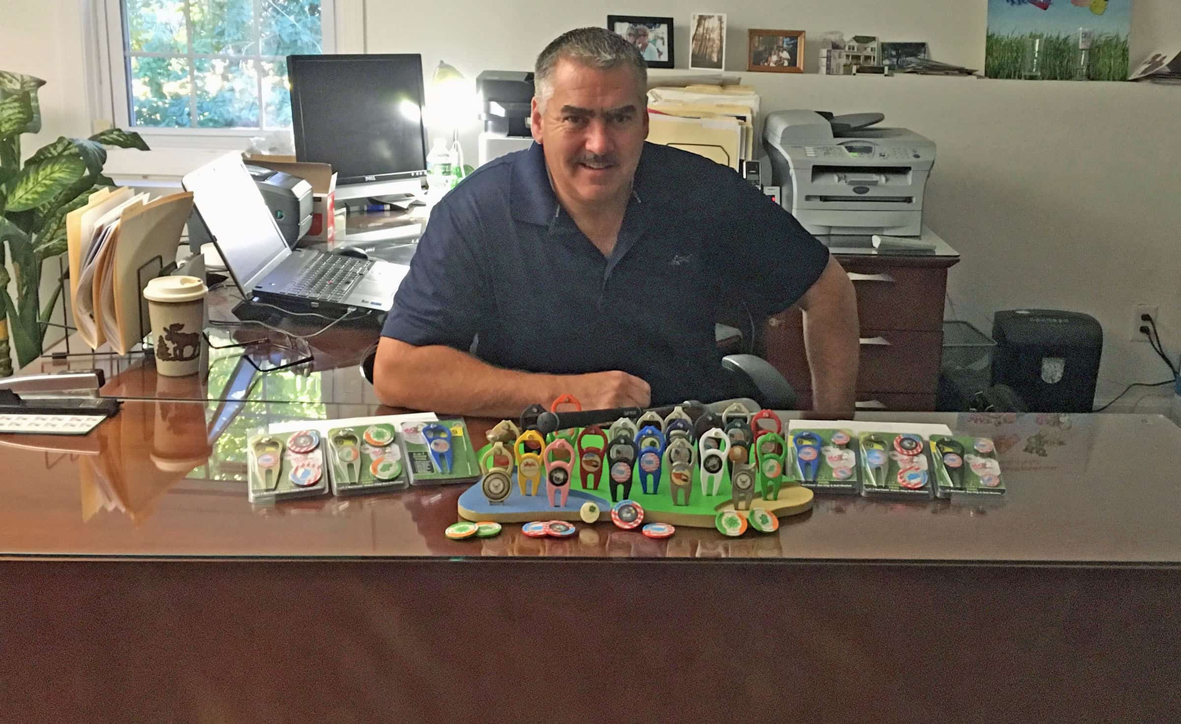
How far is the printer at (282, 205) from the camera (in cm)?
261.5
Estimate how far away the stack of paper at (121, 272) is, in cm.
180.4
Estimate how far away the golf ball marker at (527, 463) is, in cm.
127.1
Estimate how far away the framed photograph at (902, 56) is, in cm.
357.0
